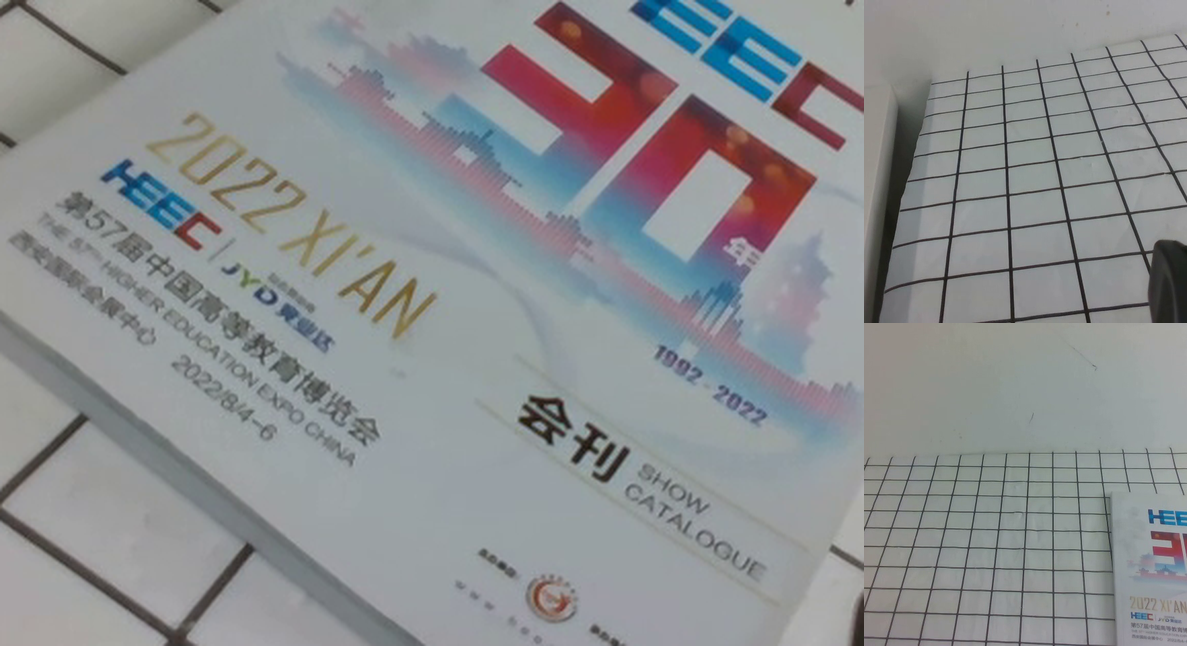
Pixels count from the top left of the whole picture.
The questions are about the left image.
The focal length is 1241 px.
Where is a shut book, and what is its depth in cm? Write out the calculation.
Pixel: (468, 300)
Opposite edges: (233, 10), (853, 499)
Apparent size = sqrt((853 - 233)^2 + (499 - 10)^2) = 790 px
True size: about 21.0 cm
Distance = focal length * true size / apparent size = 1241 * 21.0 / 790 = 33.0 cm
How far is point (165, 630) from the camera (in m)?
0.262
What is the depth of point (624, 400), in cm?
31.0
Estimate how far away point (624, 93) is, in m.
0.376
